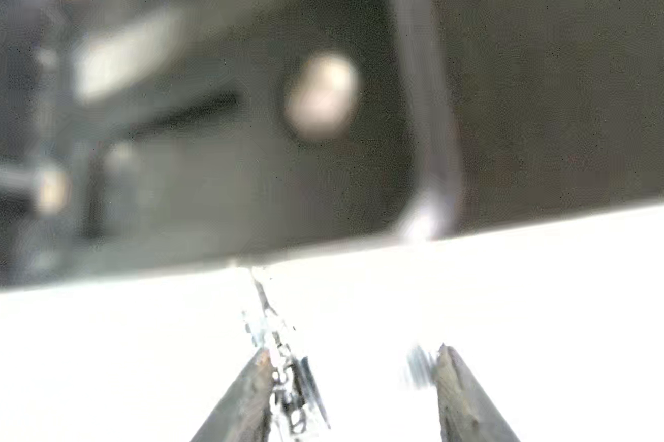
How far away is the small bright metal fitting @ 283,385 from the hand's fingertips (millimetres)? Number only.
19

